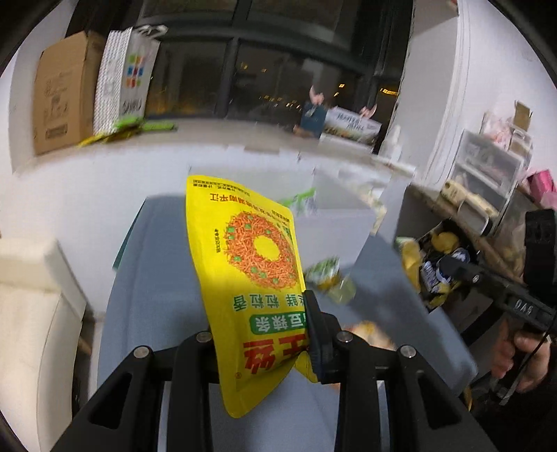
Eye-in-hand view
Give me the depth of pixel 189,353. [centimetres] 6.6
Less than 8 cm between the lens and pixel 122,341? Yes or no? No.
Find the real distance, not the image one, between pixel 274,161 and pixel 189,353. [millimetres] 500
